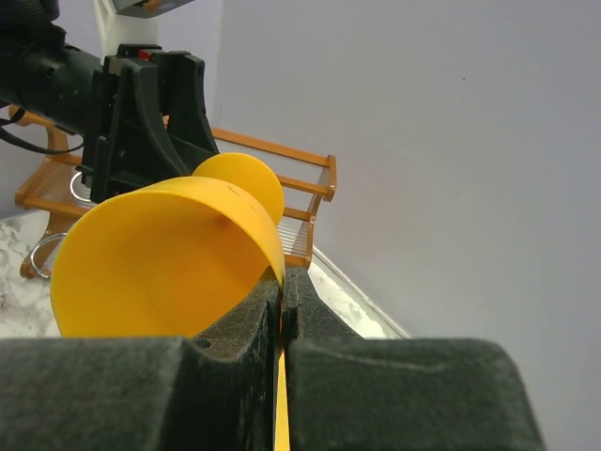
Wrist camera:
the spot at pixel x=171, y=392 camera distance = 31 mm
depth order the spot at pixel x=556, y=26 vs the spot at pixel x=7, y=314 - farther = The spot at pixel x=7, y=314
distance the spot at pixel x=7, y=314 to the spot at pixel x=117, y=168 = 551 mm
